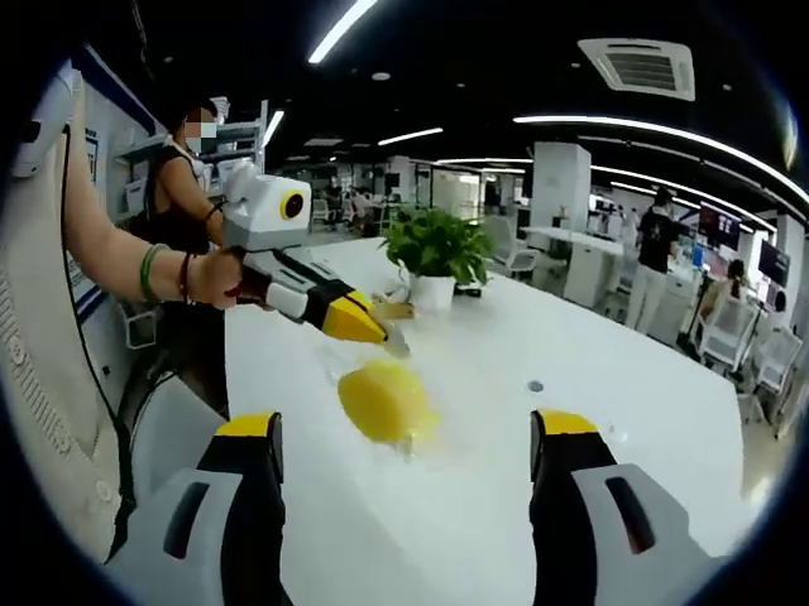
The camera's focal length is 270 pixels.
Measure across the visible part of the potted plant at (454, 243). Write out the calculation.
Actual size: about 26.9 cm
Endpoints: (407, 268), (482, 229)
Size in pixels = sqrt((482 - 407)^2 + (268 - 229)^2) = 85 px
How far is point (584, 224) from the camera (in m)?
4.50
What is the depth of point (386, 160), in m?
5.70
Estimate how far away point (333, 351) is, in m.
0.65
